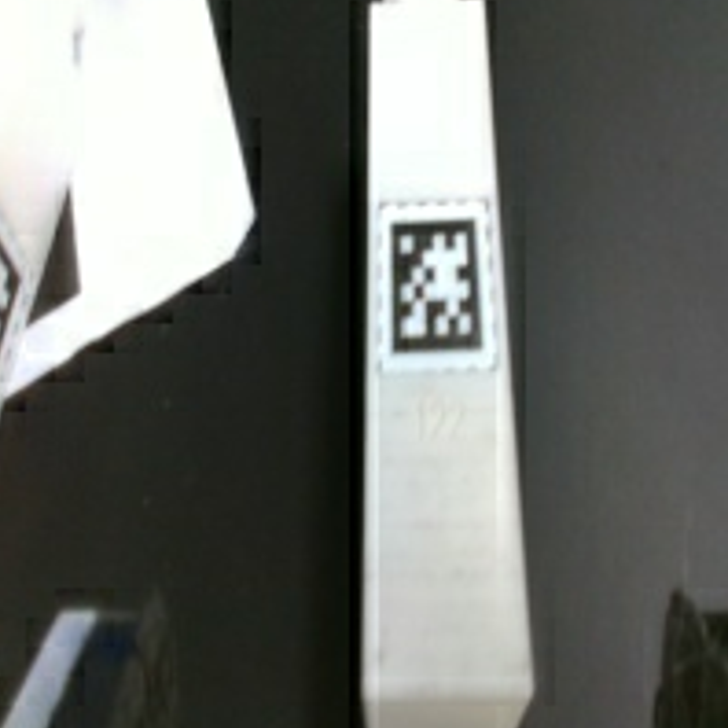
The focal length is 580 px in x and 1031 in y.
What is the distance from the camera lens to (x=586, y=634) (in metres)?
0.134

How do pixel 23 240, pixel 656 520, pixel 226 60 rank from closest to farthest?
pixel 656 520 < pixel 23 240 < pixel 226 60

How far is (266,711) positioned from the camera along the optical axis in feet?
0.438

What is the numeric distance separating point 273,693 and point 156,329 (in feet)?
0.223

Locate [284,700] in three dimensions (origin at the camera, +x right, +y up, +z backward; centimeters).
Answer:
(-1.8, -4.3, -13.4)

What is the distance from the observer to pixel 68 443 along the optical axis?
156mm

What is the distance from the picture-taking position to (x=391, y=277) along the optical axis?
0.129 m

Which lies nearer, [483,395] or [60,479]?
[483,395]

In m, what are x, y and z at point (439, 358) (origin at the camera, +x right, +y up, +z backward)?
(0.016, 0.001, -0.122)

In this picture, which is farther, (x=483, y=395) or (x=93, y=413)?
(x=93, y=413)

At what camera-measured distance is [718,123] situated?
0.174m

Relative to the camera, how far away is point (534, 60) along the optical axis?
0.186 m

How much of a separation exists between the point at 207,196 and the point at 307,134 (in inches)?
1.27

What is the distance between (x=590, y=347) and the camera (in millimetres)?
155

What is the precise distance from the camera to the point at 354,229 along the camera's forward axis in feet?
0.561

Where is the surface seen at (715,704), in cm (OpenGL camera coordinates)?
(4.4, -2.4, -7.2)

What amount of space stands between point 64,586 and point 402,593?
88 millimetres

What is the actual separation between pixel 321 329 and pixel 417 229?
4.0cm

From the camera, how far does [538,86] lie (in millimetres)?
183

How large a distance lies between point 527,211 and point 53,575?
13.8 centimetres

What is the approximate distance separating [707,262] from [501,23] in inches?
3.01

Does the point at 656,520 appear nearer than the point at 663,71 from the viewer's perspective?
Yes

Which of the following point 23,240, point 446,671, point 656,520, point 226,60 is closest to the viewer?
point 446,671
